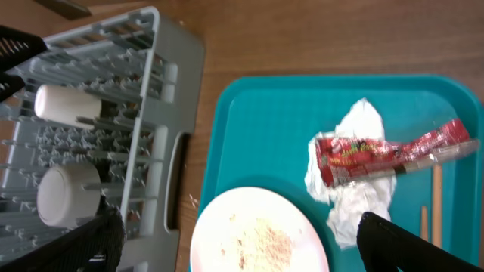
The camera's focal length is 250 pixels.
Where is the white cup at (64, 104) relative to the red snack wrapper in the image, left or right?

left

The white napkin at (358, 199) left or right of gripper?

right

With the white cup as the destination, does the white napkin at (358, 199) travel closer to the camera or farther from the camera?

farther

